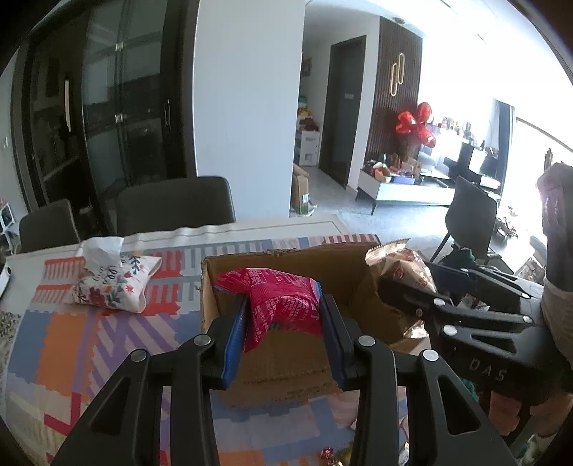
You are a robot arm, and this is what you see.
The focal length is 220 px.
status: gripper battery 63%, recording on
What distance is the spot at pixel x=270, y=416 from the camera at? Answer: about 22.1cm
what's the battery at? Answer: 63%
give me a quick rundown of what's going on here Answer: Black gripper fingers are holding a shiny pink-red packet over an open brown box on a table with a striped cloth. A hand on the right is by the black gripper hardware, and a crinkly packet is near the box's right edge. Behind the table are chairs, a white wall and dark doors.
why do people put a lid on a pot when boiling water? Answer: The lid traps heat and steam, so the water boils faster.
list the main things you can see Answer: A pink-red packet, an open brown box, a floral tissue pouch, a striped tablecloth, dark chairs, red balloons, doors and a hand by the black gripper.
